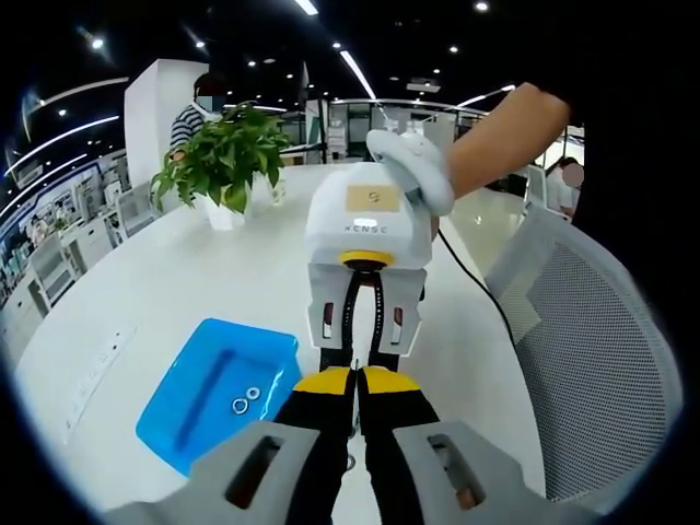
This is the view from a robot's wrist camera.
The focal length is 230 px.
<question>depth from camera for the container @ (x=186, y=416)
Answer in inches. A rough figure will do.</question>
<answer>Around 6 inches.</answer>
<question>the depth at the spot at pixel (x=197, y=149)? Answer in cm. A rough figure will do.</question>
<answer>42 centimetres, roughly.</answer>
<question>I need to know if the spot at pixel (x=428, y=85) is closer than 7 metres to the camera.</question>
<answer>Yes</answer>
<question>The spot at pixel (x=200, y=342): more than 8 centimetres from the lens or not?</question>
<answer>Yes</answer>
